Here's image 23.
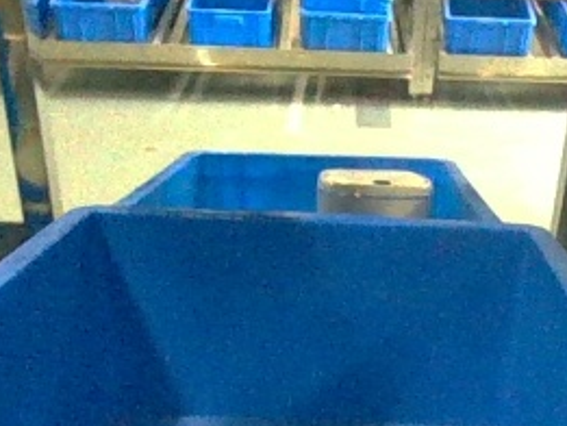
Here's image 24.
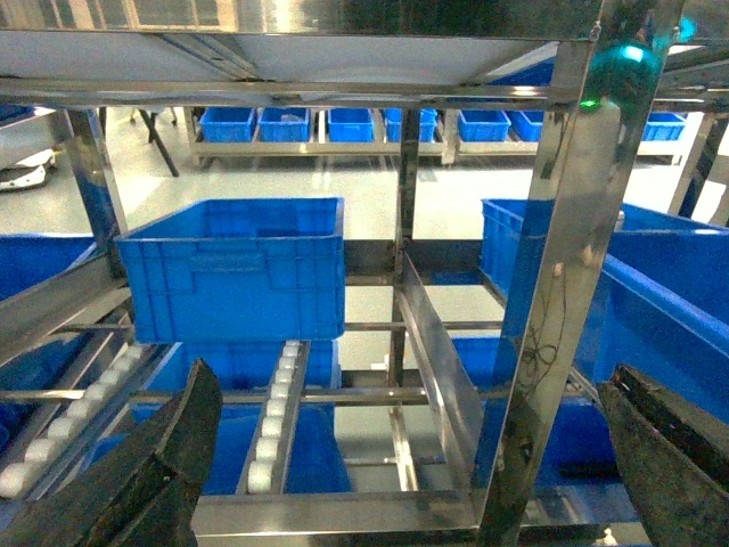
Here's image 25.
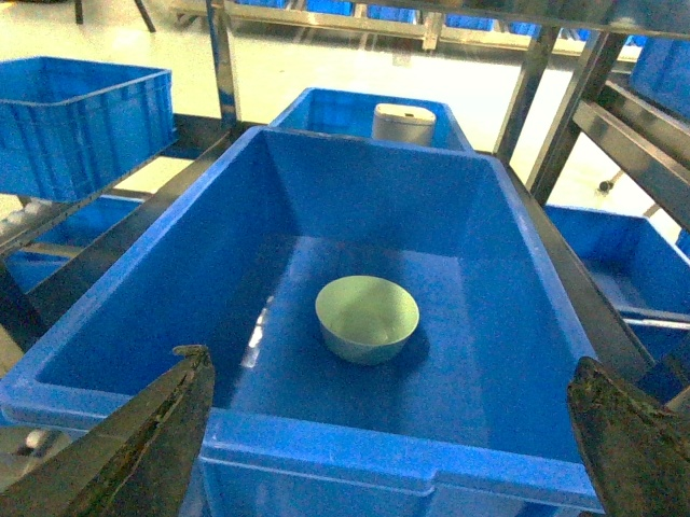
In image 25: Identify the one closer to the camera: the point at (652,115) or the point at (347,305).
the point at (347,305)
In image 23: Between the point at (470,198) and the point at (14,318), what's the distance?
47.8 cm
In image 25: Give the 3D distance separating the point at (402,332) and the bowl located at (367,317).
6.0 cm
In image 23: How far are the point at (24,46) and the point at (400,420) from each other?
60.8 cm
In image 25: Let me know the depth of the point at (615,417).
8.3 cm
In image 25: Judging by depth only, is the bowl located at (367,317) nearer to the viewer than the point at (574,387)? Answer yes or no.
no
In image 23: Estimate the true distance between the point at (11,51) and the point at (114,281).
44.1 cm
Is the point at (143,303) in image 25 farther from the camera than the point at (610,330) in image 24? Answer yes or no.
no
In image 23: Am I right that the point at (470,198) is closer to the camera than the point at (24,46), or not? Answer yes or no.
yes
